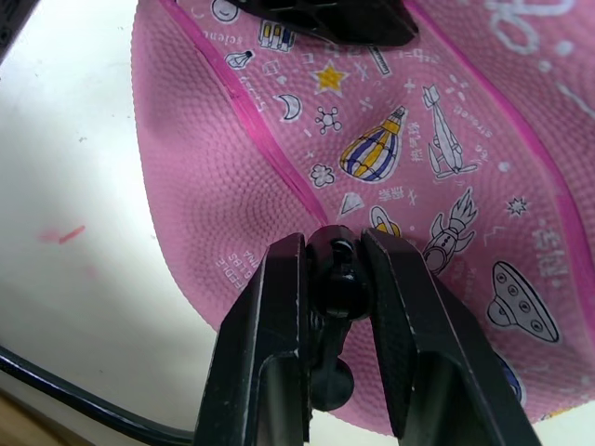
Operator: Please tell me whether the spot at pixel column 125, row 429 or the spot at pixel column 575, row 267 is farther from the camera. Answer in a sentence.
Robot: The spot at pixel column 125, row 429 is the farther one.
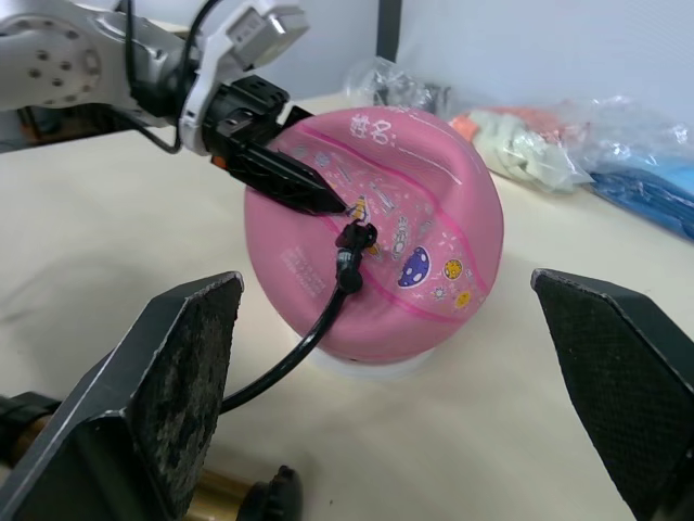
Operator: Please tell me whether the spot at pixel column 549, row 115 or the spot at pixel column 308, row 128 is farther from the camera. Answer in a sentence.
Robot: The spot at pixel column 549, row 115 is the farther one.
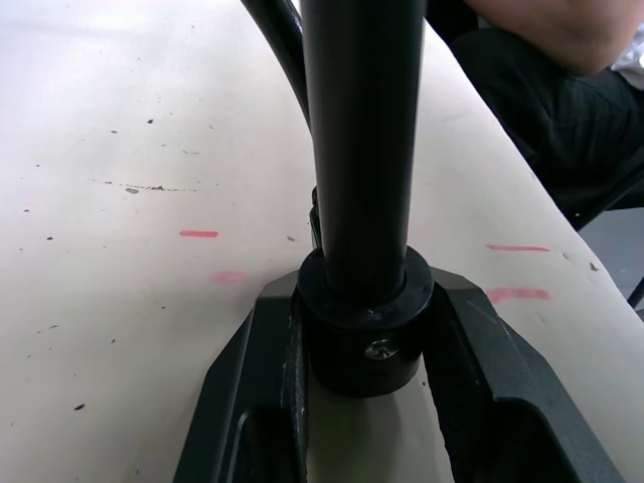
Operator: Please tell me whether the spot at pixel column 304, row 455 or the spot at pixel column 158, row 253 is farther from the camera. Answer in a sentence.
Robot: The spot at pixel column 158, row 253 is the farther one.
